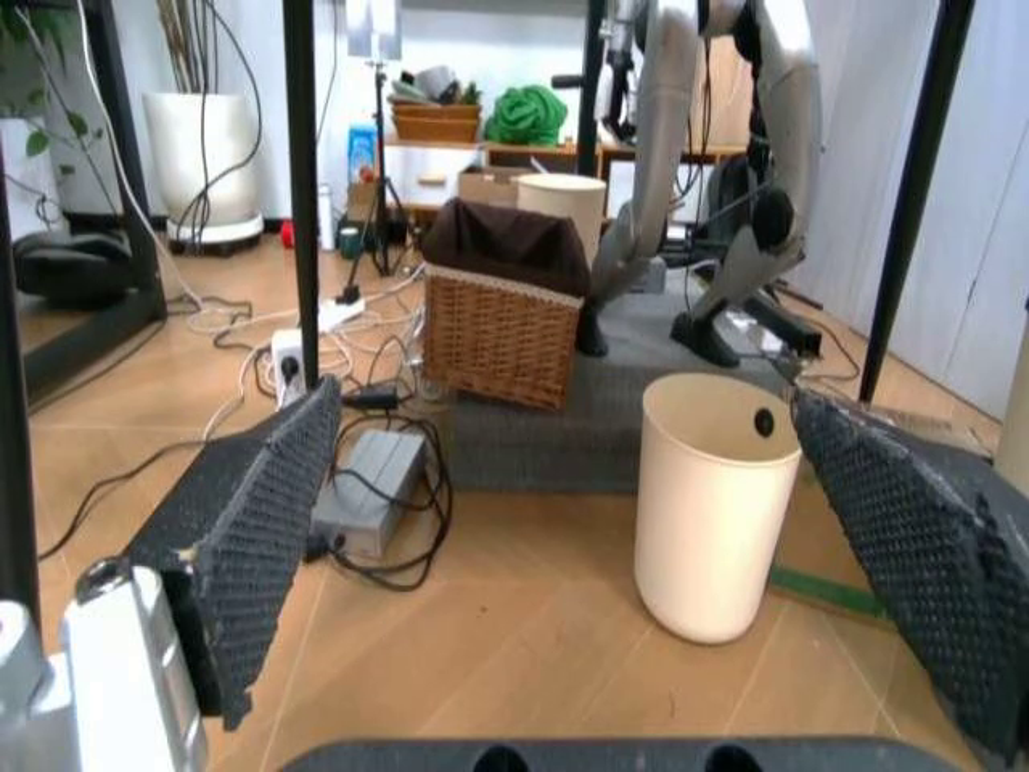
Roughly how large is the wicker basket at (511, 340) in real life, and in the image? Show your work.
Physical span ≈ 28.4 cm
Opposite edges: (428, 324), (571, 353)
Span in the image = √((571 − 428)² + (353 − 324)²) = 146 px
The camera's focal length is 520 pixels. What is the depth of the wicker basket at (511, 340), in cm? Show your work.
Distance = focal length × physical span / span in the image = 520 × 28.4 / 146 = 101.2 cm
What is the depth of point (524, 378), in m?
1.045
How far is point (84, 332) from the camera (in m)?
1.385
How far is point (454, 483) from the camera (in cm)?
106.0
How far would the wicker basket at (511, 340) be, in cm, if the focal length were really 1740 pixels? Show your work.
Distance = focal length × physical span / span in the image = 1740 × 28.4 / 146 = 338.5 cm
